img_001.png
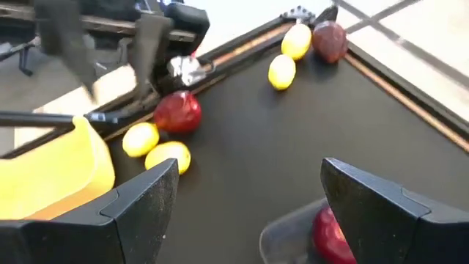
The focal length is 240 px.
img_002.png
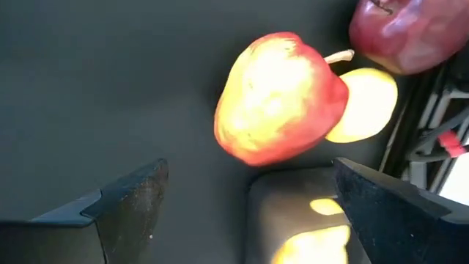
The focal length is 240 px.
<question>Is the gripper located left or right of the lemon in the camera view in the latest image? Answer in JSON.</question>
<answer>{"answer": "left"}</answer>
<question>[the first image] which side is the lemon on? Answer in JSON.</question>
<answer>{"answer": "left"}</answer>
